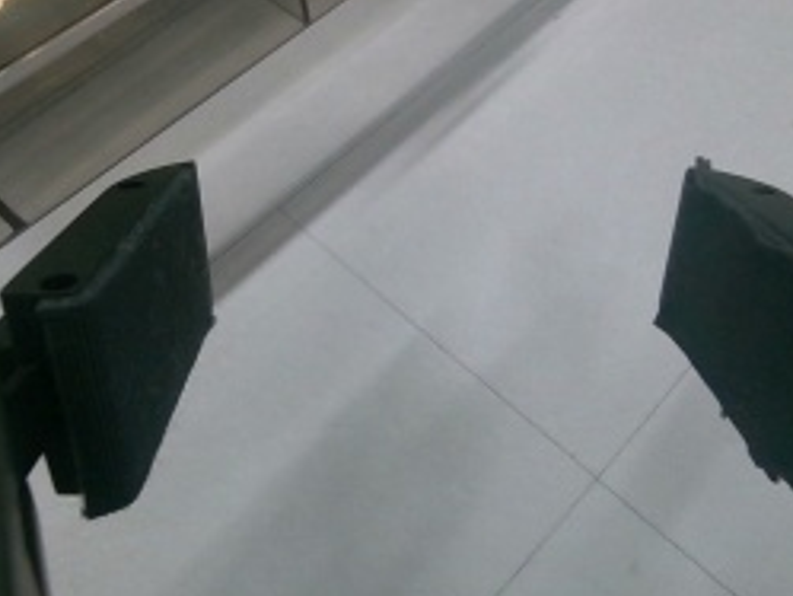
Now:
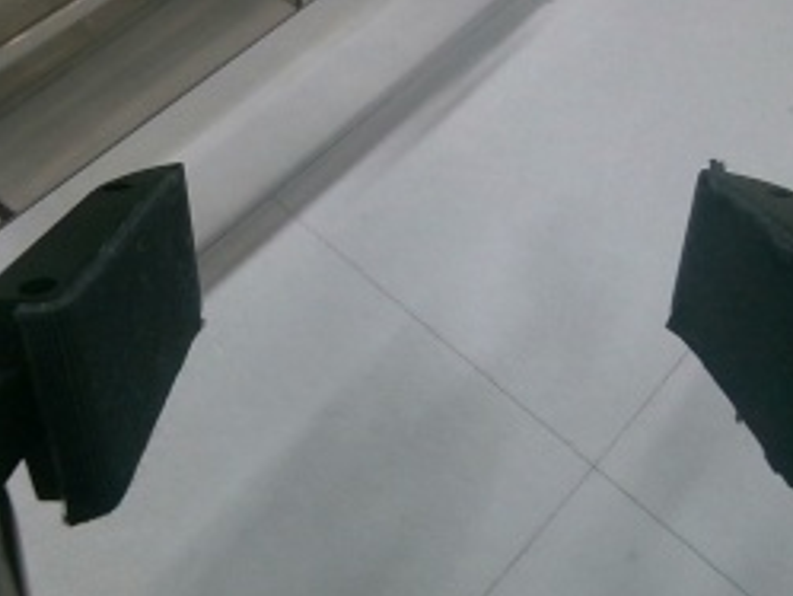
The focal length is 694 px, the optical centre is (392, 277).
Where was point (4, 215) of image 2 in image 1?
[17, 225]
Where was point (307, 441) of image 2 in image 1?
[312, 451]
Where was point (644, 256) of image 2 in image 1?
[648, 269]
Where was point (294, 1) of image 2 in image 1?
[302, 18]
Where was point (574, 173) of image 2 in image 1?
[579, 187]
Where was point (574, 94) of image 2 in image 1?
[579, 108]
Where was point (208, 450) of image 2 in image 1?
[214, 459]
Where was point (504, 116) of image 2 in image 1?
[510, 130]
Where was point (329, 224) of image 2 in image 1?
[336, 236]
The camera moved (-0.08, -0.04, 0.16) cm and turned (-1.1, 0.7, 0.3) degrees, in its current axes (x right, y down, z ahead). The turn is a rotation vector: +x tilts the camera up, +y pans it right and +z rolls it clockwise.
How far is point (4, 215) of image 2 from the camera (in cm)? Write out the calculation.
Same point in image 1: (17, 225)
Lens distortion: small
Corrected for the turn = (17, 225) rotated by (1.1, -0.7, -0.3) degrees = (5, 213)
Disparity in y = 213 - 215 = -2 px, too small to triangulate
Estimated depth ~ 12.3 cm
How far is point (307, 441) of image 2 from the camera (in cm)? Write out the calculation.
Same point in image 1: (312, 451)
Lens distortion: small
Corrected for the turn = (312, 451) rotated by (1.1, -0.7, -0.3) degrees = (305, 438)
Disparity in y = 438 - 441 = -3 px, too small to triangulate
Estimated depth ~ 13.3 cm
